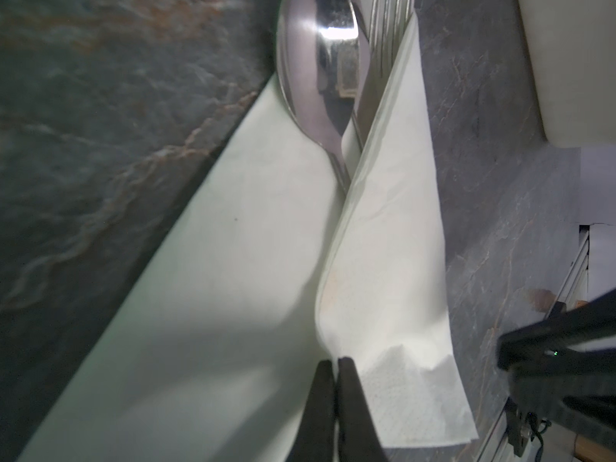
how far away is the slim metal fork at (383,32) from the camera in this shot
a) 3 inches
b) 4 inches
b
is the silver metal spoon at (316,80) further away than 7.6 inches from cam
a) Yes
b) No
b
Is the surface at (222,416) further back in the scene than the surface at (419,339)?
a) No
b) Yes
a
Depth of the surface at (315,411) from the viewer?
a) 13 inches
b) 3 inches
c) 6 inches
b
Is the camera more than 6 inches away from the surface at (608,409)?
a) No
b) Yes
a
Let me know the depth of the surface at (349,99).
a) 4 inches
b) 7 inches
c) 12 inches
d) 2 inches
a
